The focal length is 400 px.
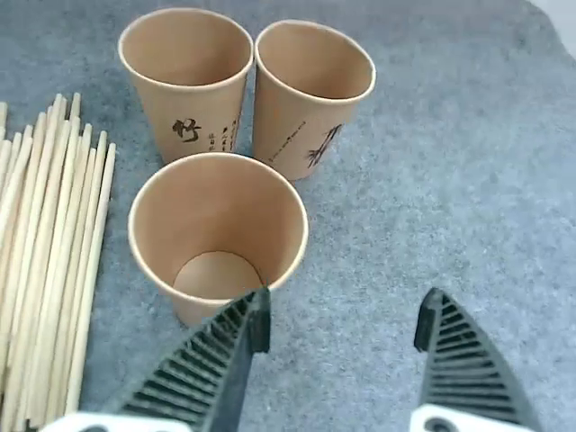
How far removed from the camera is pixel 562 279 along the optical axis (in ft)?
1.002

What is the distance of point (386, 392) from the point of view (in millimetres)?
245

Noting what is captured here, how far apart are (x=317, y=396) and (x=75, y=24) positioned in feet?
1.128

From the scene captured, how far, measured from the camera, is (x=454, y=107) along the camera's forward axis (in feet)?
1.229

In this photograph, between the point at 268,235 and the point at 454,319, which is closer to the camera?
the point at 454,319

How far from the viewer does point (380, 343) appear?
0.850 feet

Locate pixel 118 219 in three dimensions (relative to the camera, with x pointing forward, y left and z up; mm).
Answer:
(268, 119, -2)

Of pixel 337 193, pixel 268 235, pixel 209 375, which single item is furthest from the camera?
pixel 337 193

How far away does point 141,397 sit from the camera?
8.5 centimetres

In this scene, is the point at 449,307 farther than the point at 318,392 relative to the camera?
No

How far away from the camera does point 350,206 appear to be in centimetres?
30.3

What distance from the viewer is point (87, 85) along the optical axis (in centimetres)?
31.3

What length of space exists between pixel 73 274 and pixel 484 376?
0.234 metres

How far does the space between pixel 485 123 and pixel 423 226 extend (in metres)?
0.136

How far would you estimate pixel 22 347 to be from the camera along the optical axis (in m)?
0.216

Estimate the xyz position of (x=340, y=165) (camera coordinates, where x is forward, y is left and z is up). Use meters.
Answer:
(0.320, -0.033, 0.040)

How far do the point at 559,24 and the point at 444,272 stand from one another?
1.249 feet
